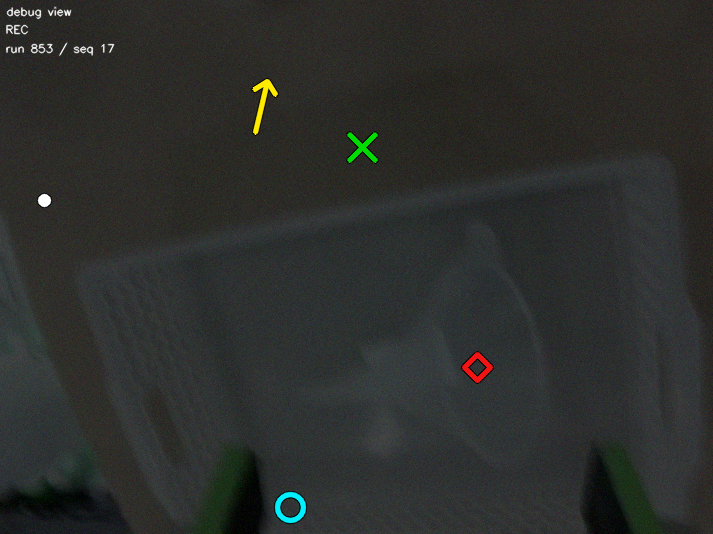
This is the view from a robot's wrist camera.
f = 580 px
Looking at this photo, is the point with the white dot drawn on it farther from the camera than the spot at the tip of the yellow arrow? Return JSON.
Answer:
{"value": true}
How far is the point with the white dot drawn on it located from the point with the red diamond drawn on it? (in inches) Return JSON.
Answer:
{"value_in": 12.5}
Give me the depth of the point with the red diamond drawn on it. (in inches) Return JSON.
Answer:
{"value_in": 12.6}
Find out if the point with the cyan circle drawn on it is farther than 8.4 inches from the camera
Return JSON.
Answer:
{"value": true}
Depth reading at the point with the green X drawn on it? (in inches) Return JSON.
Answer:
{"value_in": 12.0}
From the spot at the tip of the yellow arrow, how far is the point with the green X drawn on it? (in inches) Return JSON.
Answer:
{"value_in": 2.6}
